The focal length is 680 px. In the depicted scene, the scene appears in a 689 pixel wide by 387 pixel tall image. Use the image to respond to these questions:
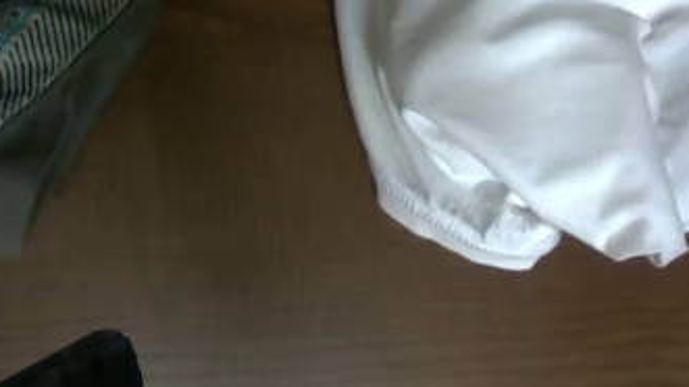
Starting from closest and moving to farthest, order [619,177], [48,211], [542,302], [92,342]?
[92,342] < [619,177] < [48,211] < [542,302]

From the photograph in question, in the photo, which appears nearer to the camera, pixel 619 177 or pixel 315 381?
pixel 619 177

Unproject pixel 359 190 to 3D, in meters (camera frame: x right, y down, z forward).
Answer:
(0.008, -0.002, 0.306)

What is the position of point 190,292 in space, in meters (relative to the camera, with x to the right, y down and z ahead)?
(-0.061, 0.039, 0.295)

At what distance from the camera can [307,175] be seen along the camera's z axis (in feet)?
0.99

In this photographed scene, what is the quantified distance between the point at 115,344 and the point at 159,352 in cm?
20.3

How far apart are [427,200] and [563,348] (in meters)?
0.10

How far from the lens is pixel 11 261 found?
0.28 metres

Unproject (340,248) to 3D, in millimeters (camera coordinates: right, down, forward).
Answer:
(-1, 24, 305)

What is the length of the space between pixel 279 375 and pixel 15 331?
10.1cm

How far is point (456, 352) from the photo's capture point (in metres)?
0.31

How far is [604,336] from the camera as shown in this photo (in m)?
0.33

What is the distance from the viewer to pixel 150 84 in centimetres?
29.3

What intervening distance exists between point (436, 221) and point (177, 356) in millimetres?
119

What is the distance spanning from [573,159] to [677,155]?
86mm

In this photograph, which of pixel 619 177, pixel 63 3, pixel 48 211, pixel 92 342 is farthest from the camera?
pixel 48 211

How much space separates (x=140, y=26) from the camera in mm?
264

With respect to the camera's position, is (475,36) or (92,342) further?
(475,36)

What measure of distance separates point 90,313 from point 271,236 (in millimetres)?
74

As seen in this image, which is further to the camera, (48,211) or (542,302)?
(542,302)

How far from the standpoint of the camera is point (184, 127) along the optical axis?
0.29 meters

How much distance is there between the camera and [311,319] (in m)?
0.30

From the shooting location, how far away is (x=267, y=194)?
0.30m
